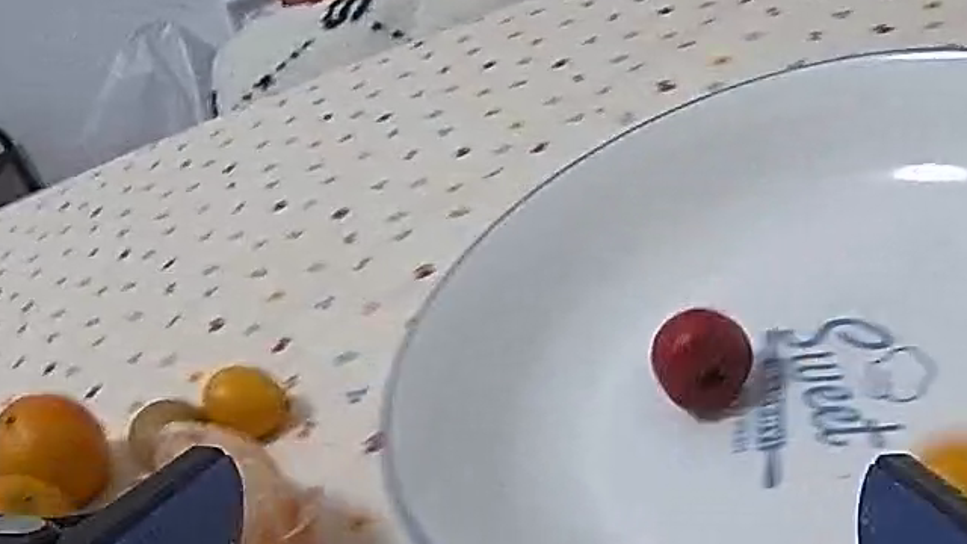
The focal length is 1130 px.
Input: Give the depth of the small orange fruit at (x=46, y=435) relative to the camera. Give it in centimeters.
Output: around 33.2 centimeters
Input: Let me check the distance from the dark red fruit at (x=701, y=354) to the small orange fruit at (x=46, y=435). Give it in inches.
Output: around 8.4 inches
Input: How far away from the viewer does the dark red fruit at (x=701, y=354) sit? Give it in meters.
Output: around 0.265 meters
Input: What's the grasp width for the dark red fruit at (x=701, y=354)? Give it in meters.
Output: around 0.025 meters
